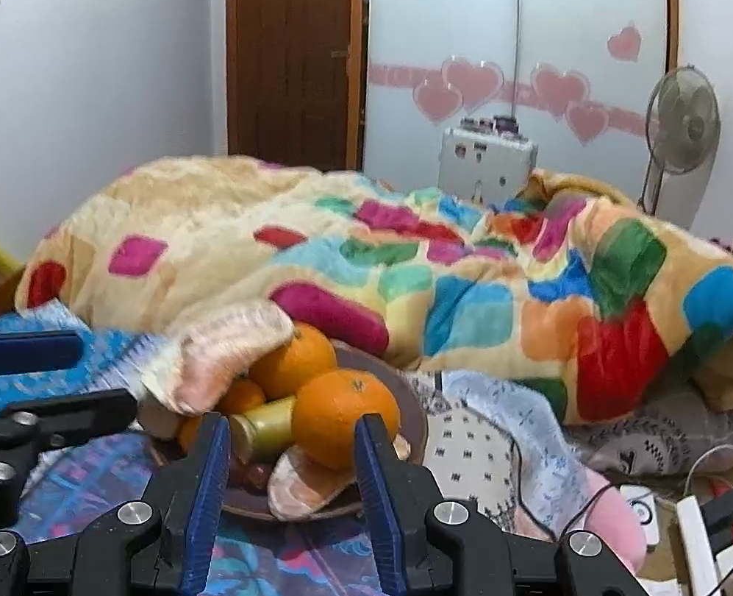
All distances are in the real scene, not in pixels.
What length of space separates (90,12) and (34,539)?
200.9 centimetres

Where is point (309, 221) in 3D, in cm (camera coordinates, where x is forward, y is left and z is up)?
(83.8, 10.5, 14.4)

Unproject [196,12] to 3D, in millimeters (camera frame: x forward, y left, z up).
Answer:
(2193, 929, 1733)

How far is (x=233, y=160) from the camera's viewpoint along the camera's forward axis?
1.06 meters

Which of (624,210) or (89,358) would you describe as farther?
(624,210)

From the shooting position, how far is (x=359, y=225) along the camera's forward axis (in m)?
0.92

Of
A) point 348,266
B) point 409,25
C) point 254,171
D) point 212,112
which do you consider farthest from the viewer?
point 212,112

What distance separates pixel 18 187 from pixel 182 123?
129.3cm

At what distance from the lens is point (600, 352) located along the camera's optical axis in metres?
0.54

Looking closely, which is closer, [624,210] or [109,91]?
[624,210]

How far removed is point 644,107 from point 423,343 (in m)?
1.95

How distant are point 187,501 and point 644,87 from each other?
7.665 feet

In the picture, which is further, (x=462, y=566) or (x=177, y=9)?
(x=177, y=9)

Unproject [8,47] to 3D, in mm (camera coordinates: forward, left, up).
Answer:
(1006, 1155, 891)

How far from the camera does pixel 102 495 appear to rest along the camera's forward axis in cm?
23.0

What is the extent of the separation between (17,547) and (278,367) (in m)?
0.26

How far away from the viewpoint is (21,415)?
4.11 inches

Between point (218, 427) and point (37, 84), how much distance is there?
5.814 feet

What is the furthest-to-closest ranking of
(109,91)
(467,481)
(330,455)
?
(109,91) → (467,481) → (330,455)

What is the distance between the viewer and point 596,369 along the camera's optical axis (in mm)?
523

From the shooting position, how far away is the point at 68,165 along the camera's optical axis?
1.47m

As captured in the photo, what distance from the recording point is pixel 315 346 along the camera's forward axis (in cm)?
32.6

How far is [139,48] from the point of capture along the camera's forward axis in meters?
1.77
